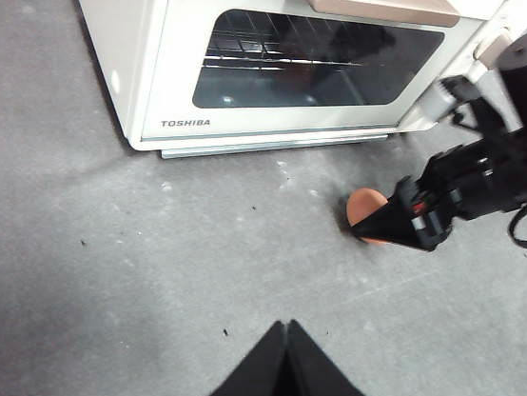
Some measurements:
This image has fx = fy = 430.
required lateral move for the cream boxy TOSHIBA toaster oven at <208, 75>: Left.
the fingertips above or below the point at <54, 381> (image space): Above.
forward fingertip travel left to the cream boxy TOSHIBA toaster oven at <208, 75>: 0.228 meters.
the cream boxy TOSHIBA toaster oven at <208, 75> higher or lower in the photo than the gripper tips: Higher.
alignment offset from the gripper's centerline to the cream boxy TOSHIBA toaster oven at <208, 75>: Left 0.058 meters, up 0.065 meters.
